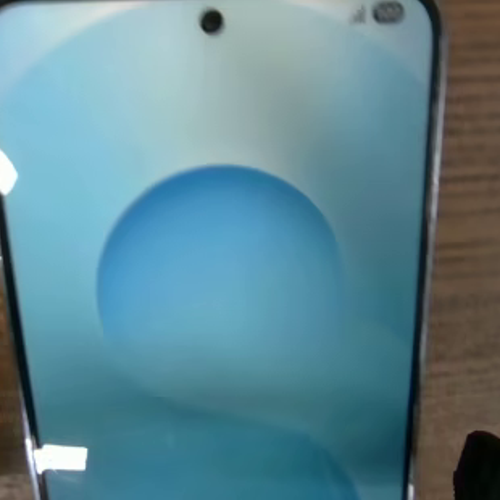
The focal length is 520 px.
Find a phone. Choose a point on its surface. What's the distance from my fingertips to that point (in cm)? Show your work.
Where the fingertips would meet: at (202, 460), depth: about 9.5 cm
Phone: at (208, 118), depth: about 8.0 cm
Ahead = object depth - fingertip depth = 8.0 - 9.5 = -1.5 cm
Right of the fingertips: about 0.1 cm
Down from the fingertips: about -5.8 cm
Straight-line distance = sqrt(ahead^2 + right^2 + down^2) = sqrt((-1.5)^2 + 0.1^2 + (-5.8)^2) = 6.0 cm
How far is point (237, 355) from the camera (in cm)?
9.1
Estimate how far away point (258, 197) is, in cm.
8.4
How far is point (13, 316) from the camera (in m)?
0.087
